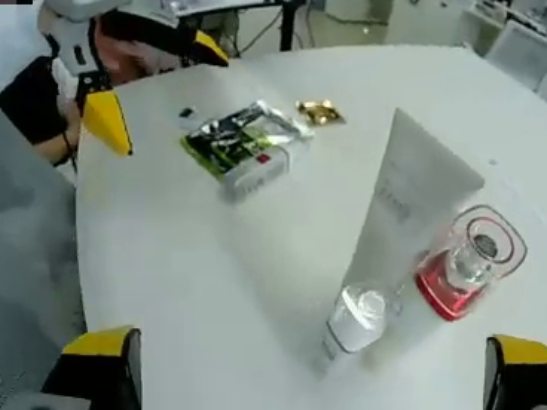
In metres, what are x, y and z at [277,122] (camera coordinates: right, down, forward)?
(0.005, -0.123, 0.461)

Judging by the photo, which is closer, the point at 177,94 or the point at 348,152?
the point at 348,152

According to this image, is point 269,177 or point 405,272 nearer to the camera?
point 405,272

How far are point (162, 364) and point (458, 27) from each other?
2.754 metres

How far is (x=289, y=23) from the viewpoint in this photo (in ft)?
2.574

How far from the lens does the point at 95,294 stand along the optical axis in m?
0.270

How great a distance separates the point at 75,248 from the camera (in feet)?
1.039

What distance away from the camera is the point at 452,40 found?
6.550 ft

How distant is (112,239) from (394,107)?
1.617 ft

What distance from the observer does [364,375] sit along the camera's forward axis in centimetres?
23.0

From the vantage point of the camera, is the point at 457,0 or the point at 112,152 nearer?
the point at 112,152

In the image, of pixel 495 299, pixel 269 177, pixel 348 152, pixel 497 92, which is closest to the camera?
pixel 495 299

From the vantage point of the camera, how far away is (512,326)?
0.809ft

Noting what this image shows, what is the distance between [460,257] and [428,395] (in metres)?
0.165

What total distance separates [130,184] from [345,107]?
36.1 cm

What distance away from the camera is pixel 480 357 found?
23.0cm

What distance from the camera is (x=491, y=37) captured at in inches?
73.99

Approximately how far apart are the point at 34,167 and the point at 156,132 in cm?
19.3

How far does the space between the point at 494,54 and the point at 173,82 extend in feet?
5.314

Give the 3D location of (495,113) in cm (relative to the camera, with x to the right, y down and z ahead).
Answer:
(49.0, -20.2, 55.3)

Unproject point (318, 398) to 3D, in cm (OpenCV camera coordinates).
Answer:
(3.3, 15.7, 21.8)

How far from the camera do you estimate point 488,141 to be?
0.471 metres

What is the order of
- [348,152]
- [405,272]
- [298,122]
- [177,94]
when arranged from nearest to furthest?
1. [405,272]
2. [348,152]
3. [298,122]
4. [177,94]
